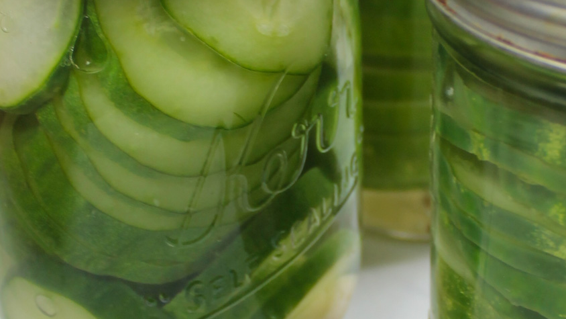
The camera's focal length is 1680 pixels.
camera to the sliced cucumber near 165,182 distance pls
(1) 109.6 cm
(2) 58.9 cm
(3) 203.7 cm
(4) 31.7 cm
(4) 31.7 cm
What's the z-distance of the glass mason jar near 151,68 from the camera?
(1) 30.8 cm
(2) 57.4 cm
(1) 30.8 cm
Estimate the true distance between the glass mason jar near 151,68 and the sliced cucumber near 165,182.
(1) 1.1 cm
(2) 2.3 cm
(2) 2.3 cm
